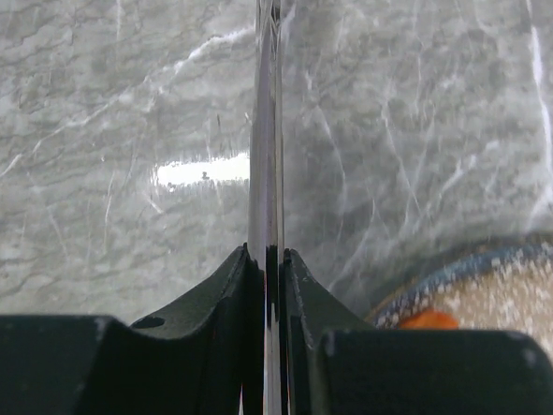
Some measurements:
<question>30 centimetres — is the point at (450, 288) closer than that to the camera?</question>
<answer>yes</answer>
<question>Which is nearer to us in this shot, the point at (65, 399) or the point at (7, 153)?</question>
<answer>The point at (65, 399) is closer.</answer>
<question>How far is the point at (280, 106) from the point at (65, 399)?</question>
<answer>That's roughly 19.6 centimetres.</answer>
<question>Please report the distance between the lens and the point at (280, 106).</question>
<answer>The camera is 21.1 centimetres from the point at (280, 106).</answer>
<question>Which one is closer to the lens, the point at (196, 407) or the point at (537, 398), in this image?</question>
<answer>The point at (537, 398) is the nearer one.</answer>
